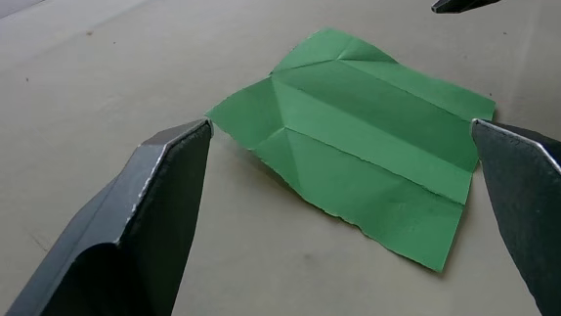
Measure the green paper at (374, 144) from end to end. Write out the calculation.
True size: about 14.2 cm
Opposite edges: (249, 86), (468, 188)
Size in pixels = sqrt((468 - 249)^2 + (188 - 86)^2) = 242 px
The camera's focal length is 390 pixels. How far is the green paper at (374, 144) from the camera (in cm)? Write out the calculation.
Depth = focal length * true size / size in pixels = 390 * 14.2 / 242 = 22.9 cm
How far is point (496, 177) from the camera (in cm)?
9.0
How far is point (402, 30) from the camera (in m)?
0.30
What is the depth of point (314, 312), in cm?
16.3
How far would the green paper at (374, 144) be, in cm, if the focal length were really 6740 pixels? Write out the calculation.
Depth = focal length * true size / size in pixels = 6740 * 14.2 / 242 = 395.5 cm
